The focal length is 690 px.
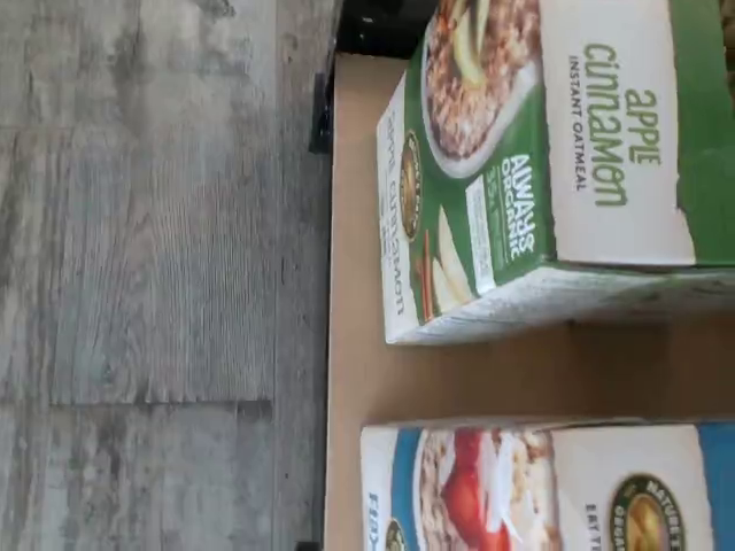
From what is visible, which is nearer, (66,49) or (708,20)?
(708,20)

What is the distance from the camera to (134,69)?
0.47m

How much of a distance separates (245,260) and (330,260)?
87 mm

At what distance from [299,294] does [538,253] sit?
285 mm

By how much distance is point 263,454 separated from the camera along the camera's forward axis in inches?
16.95

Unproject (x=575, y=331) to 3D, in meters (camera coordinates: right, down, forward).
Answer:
(0.114, 0.025, 0.399)

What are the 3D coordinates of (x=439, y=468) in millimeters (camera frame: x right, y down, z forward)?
(21, 61, 234)

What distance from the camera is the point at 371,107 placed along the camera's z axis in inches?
15.88

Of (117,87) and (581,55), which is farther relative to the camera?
(117,87)

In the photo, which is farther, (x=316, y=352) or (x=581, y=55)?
(x=316, y=352)

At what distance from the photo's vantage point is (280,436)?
1.424ft

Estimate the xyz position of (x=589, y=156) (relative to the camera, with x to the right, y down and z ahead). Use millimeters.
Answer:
(59, -36, 192)

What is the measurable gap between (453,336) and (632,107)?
0.534 feet

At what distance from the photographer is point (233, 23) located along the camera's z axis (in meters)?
0.49

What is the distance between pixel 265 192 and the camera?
0.47 m

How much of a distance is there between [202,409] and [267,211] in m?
0.14

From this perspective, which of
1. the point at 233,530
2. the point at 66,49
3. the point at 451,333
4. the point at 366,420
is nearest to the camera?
the point at 451,333

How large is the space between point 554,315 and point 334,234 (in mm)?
157

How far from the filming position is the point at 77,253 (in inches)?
17.25

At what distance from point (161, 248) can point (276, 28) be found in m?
0.18

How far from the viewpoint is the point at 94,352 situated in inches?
16.80

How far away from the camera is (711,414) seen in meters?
0.40

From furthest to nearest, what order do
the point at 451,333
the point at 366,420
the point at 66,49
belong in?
the point at 66,49 > the point at 366,420 > the point at 451,333
